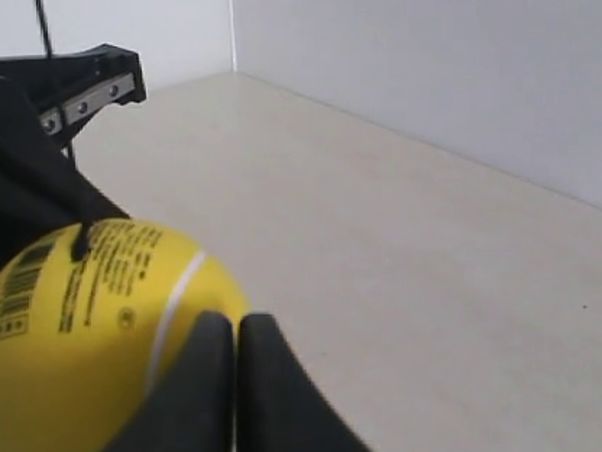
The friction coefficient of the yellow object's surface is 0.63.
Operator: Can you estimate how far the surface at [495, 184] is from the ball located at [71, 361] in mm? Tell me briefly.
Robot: Around 623 mm.
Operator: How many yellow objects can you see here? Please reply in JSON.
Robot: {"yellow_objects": 1}
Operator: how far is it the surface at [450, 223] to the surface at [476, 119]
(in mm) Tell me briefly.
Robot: 141 mm or so.
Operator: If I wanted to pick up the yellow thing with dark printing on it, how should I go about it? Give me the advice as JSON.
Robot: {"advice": "Grip it evenly from opposite sides with gentle, steady pressure, since its curved surface could slip or roll."}
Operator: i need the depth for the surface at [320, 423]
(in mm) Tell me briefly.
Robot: I'd say 85 mm.
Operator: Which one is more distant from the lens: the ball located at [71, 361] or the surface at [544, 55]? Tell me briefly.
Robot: Farther: the surface at [544, 55]
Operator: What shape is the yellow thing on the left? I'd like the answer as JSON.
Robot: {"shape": "rounded"}
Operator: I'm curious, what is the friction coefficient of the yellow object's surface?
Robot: The friction coefficient of its surface is 0.63.
